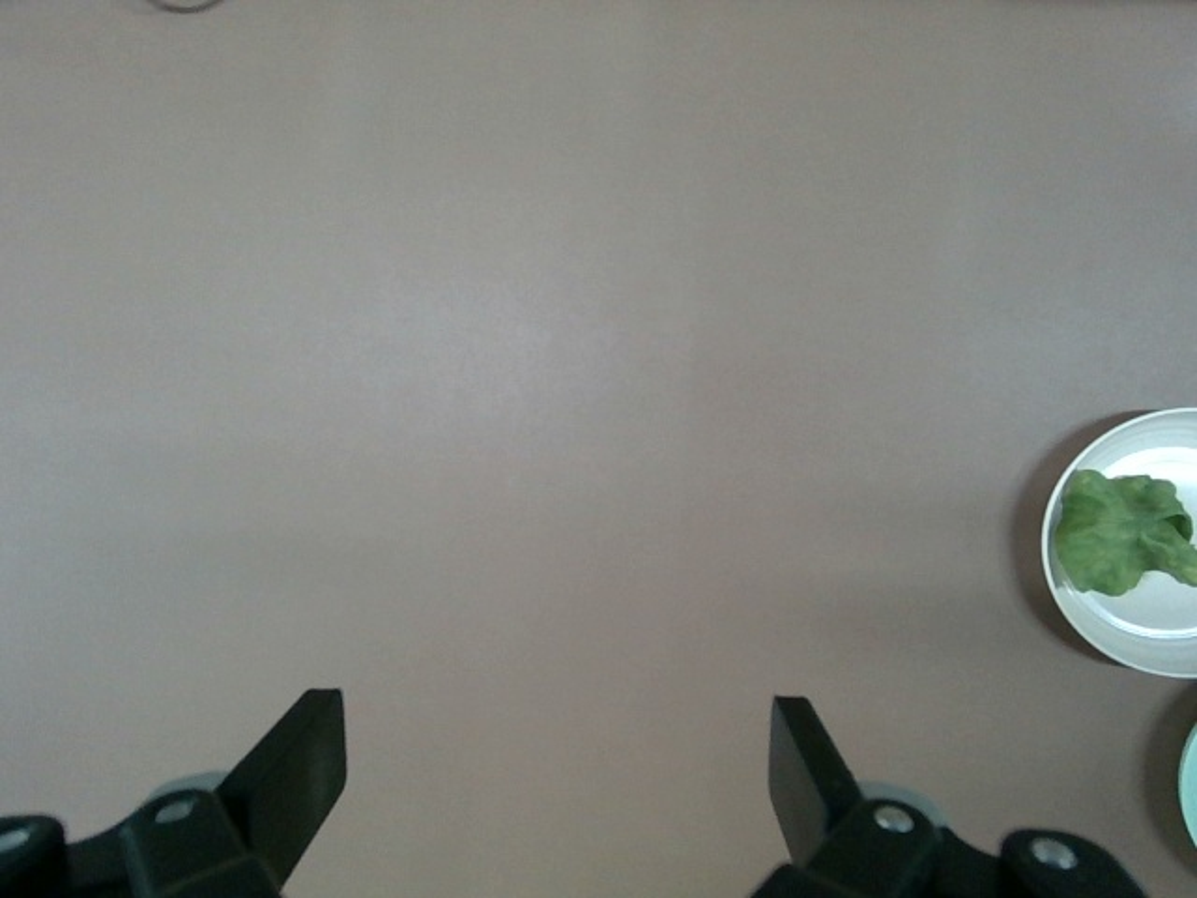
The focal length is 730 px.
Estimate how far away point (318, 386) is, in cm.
63.9
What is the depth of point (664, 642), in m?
0.605
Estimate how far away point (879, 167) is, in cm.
56.2
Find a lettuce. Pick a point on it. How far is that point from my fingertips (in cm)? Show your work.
Where the fingertips would meet: at (558, 731), depth ≈ 16.4 cm
Lettuce: at (1124, 528), depth ≈ 52.2 cm
Forward = object depth - fingertip depth = 52.2 - 16.4 = 35.8 cm
Right of the fingertips ≈ 38.9 cm
Down from the fingertips ≈ -1.0 cm
Total distance = √(forward² + right² + down²) = √(35.8² + 38.9² + (-1.0)²) = 52.9 cm
